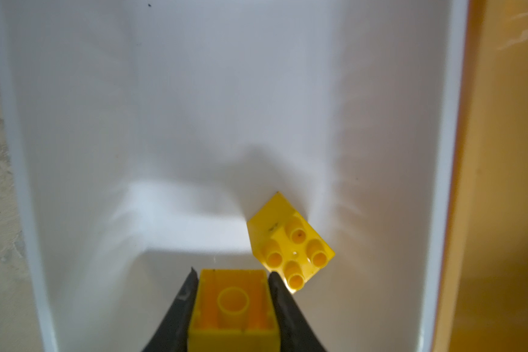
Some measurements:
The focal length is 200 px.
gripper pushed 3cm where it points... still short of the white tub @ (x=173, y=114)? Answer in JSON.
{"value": true}
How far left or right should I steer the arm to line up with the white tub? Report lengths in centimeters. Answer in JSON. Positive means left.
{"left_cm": 4.0}
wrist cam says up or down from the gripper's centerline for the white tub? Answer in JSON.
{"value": "up"}
